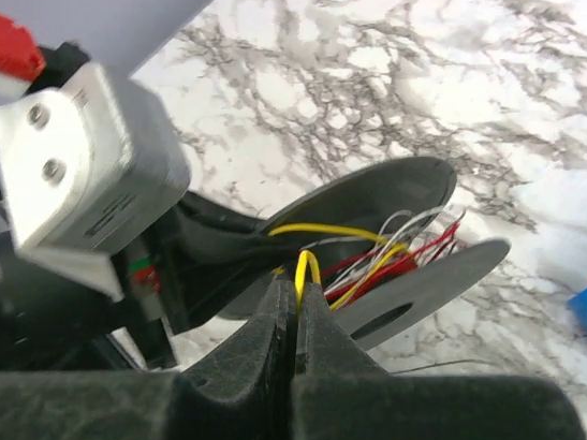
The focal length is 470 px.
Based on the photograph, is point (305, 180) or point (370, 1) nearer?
point (305, 180)

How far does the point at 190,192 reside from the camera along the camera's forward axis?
0.223m

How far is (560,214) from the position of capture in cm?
46.2

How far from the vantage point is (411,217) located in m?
0.301

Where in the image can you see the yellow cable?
[302,266]

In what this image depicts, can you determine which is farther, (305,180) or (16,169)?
(305,180)

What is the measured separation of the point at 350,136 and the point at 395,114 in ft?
0.197

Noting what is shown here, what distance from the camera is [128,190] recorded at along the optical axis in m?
0.127

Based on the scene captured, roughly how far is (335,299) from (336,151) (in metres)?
0.303

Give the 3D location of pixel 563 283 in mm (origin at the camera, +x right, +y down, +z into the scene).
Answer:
(263, 62, 436)

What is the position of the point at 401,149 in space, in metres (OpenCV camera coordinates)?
(0.125, -0.081, 0.531)

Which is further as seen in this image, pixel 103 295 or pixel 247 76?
pixel 247 76

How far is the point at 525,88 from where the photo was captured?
527 mm

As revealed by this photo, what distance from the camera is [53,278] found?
0.589 ft

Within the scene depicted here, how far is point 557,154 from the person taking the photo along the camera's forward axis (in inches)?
19.20

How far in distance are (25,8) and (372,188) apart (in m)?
0.529

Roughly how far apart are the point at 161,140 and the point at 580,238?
1.489 feet

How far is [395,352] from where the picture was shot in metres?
0.448
